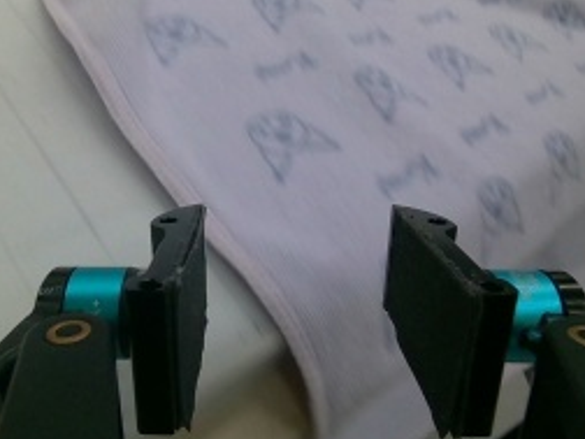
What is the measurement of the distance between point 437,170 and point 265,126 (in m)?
0.056

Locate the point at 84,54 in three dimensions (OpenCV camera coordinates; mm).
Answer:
(-68, -54, 158)

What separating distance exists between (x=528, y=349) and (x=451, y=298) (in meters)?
0.013

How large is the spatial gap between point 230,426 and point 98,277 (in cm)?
4.6

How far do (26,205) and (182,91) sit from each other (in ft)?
0.205

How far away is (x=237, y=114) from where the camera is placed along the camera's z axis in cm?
16.0

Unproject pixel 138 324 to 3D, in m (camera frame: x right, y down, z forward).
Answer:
(-0.022, 0.015, 0.070)

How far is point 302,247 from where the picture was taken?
12.0 centimetres

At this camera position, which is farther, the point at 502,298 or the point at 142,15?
the point at 142,15

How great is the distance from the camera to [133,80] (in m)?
0.160

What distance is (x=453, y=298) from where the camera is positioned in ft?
0.255

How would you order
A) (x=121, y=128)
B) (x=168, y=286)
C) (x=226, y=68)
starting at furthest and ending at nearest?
(x=226, y=68)
(x=121, y=128)
(x=168, y=286)

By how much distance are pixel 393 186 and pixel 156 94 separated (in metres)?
0.079

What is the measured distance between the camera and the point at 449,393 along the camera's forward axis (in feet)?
0.249

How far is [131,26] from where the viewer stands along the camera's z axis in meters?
0.176

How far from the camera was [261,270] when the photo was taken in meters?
0.109

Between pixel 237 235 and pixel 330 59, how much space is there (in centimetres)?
10.1

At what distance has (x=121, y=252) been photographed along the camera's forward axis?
0.406 ft

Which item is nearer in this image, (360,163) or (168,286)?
(168,286)

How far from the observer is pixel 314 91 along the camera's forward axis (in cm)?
17.6

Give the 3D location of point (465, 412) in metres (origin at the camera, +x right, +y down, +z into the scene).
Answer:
(0.025, 0.028, 0.074)

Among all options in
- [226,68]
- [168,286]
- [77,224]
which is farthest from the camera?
[226,68]
